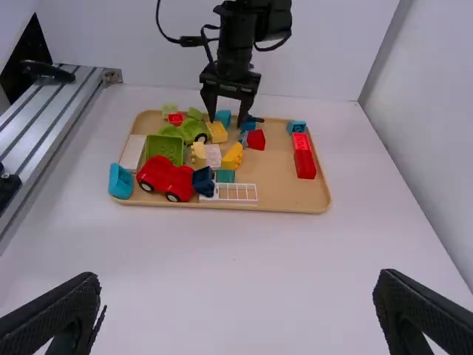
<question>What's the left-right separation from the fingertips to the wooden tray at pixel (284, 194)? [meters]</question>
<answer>0.082 m right</answer>
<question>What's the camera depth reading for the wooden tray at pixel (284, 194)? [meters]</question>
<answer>0.516 m</answer>
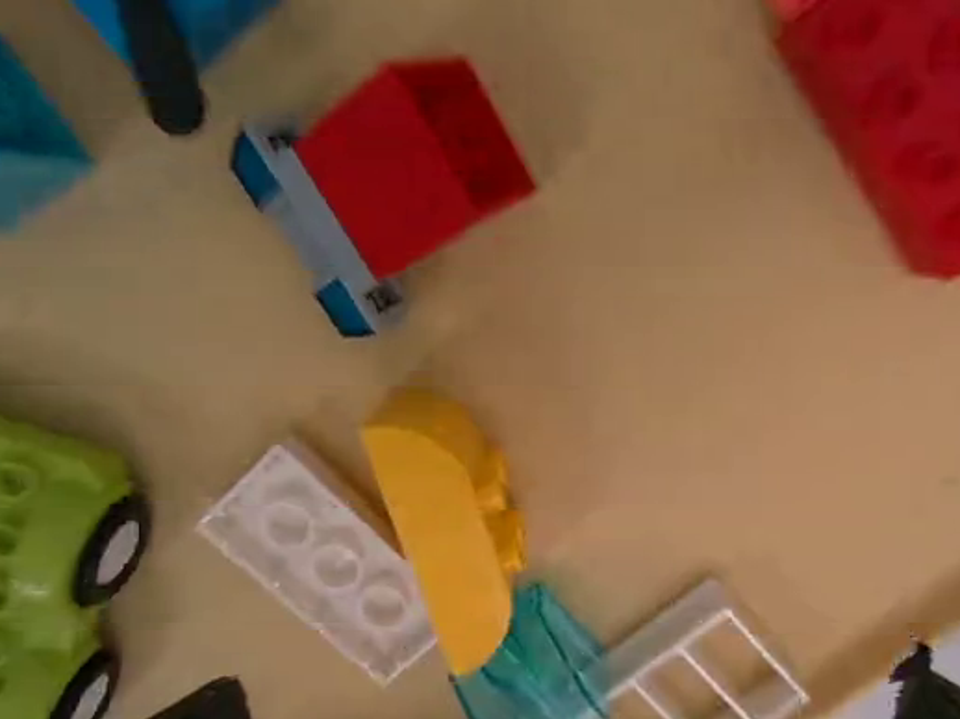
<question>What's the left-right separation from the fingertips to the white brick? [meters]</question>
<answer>0.063 m left</answer>
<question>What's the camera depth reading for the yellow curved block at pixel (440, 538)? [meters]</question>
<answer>0.162 m</answer>
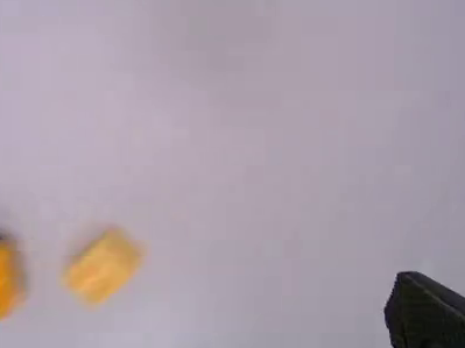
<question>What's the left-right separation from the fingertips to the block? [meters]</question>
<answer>0.048 m left</answer>
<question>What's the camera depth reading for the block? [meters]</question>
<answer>0.308 m</answer>
